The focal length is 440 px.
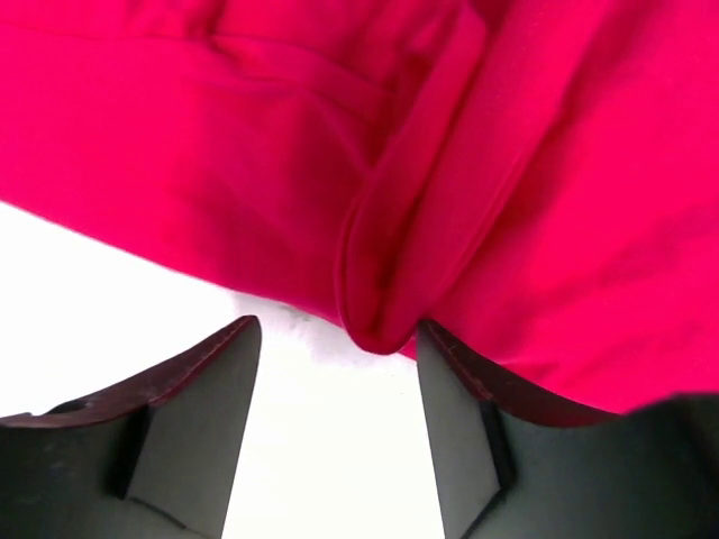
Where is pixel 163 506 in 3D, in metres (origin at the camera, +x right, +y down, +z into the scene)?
(-0.033, 0.040, 0.076)

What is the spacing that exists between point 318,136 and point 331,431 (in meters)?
0.124

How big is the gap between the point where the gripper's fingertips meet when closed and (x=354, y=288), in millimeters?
15

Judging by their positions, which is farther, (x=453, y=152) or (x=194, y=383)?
(x=453, y=152)

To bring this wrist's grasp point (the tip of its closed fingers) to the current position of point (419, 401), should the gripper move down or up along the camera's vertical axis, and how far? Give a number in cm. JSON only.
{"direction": "down", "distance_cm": 3.7}

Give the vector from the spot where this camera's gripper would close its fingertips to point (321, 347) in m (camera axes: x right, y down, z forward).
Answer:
(-0.008, 0.012, 0.031)

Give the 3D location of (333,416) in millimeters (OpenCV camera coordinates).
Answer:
(-10, 61, 191)

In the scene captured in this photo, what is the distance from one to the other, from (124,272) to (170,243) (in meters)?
0.025

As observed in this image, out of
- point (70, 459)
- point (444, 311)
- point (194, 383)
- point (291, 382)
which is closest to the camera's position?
point (70, 459)

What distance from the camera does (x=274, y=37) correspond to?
144mm

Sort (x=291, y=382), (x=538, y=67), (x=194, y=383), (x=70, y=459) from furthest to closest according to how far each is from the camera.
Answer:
(x=291, y=382)
(x=538, y=67)
(x=194, y=383)
(x=70, y=459)

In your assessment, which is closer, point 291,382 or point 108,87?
point 108,87

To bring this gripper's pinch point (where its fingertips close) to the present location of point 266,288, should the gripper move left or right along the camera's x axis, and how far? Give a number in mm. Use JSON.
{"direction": "left", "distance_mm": 28}

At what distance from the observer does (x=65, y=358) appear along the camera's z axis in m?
0.182

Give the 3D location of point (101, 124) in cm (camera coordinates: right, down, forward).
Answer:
(-8.8, -5.3, 15.1)

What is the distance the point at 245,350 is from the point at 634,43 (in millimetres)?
158

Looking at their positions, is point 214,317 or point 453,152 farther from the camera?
point 214,317

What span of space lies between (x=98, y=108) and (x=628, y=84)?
0.180m

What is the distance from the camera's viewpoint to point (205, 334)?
7.02 inches

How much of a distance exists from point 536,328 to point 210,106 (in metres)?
0.139

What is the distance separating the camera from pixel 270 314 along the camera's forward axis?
0.176 metres

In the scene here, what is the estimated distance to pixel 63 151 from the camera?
153mm

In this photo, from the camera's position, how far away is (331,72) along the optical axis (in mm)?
146

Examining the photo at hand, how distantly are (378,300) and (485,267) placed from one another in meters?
0.040

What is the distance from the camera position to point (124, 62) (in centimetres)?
14.5

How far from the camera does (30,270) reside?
6.66 inches

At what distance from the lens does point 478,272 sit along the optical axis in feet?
0.515
